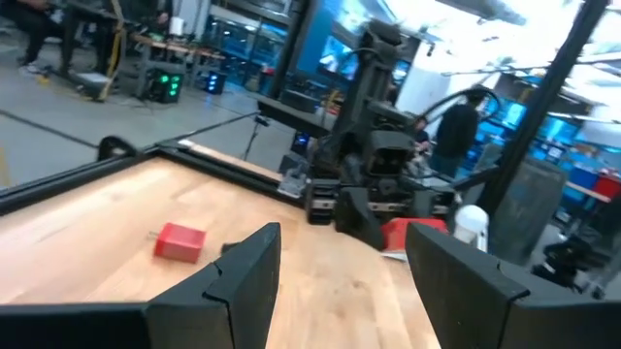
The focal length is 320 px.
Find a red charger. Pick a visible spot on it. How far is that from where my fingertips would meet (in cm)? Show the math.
Where the fingertips would meet: pixel (342, 232), depth ≈ 11.0 cm
Red charger: pixel (179, 241), depth ≈ 40.4 cm
Forward = object depth - fingertip depth = 40.4 - 11.0 = 29.4 cm
Right of the fingertips ≈ -18.1 cm
Down from the fingertips ≈ 6.4 cm
Straight-line distance = √(forward² + right² + down²) = √(29.4² + (-18.1)² + 6.4²) = 35.1 cm
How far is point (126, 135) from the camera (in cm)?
295.2
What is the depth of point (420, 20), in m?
4.467
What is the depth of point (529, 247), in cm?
187.5
